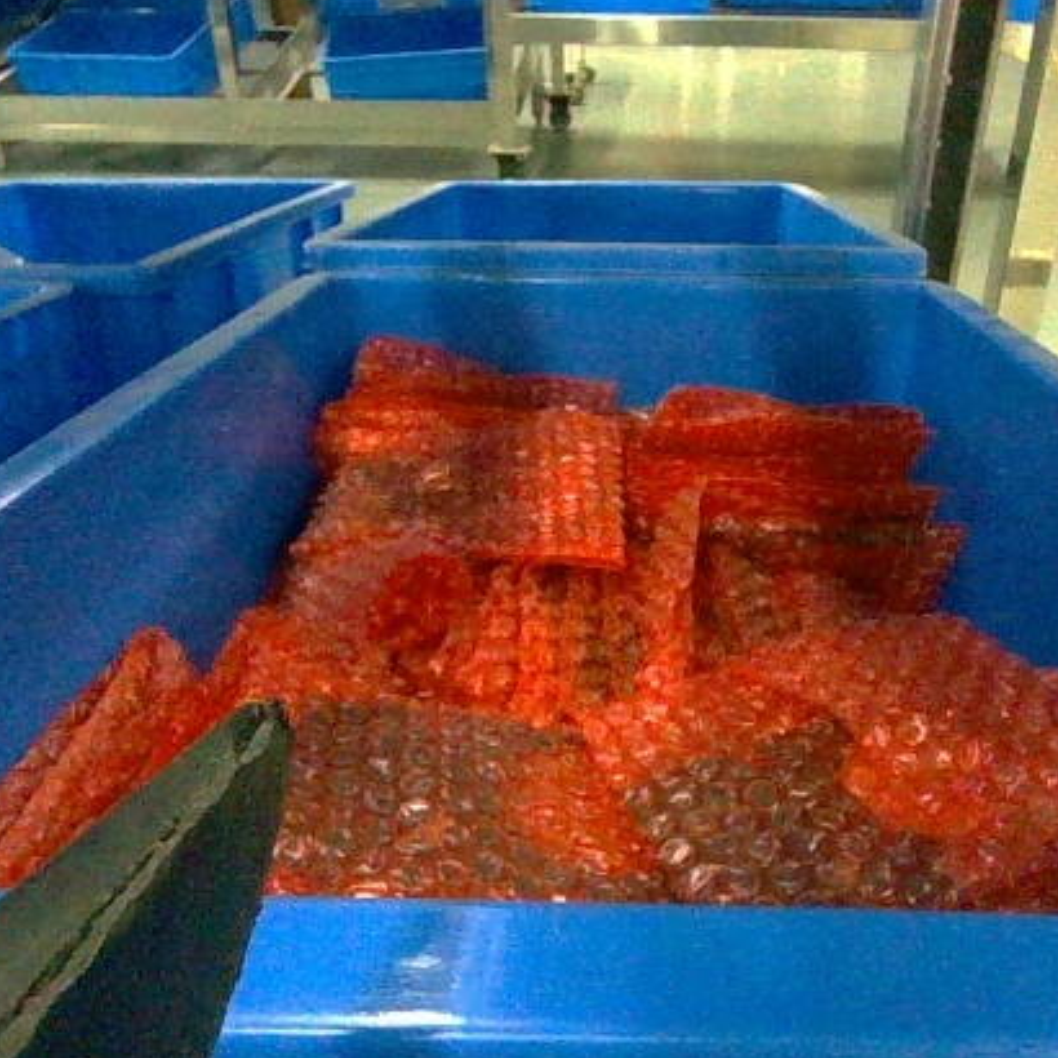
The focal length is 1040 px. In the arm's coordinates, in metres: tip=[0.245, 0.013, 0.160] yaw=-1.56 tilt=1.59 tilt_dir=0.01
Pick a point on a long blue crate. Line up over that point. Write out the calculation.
Long blue crate: at (834, 992)
Going straight down, the gripper lands at: (677, 1018)
Gap right in the picture ≈ 0.019 m
Gap up in the picture ≈ 0.004 m
Picture right, in the arm's axes = (cos(yaw), sin(yaw)) = (cos(-1.56), sin(-1.56)) = (0.011, -1.000)
Picture up, in the arm's axes = (-sin(yaw), cos(yaw)) = (1.000, 0.011)
Move = gap right · picture right + gap up · picture up = 0.019 · (0.011, -1.000) + 0.004 · (1.000, 0.011) = (0.004, -0.019) m
Target = tip + move = (0.245, 0.013) + (0.004, -0.019) = (0.249, -0.006) m
Length of the move = √(0.004² + (-0.019)²) = 0.019 m
Already lined up (within 0.02 m)? 0.019 < 0.02, so yes
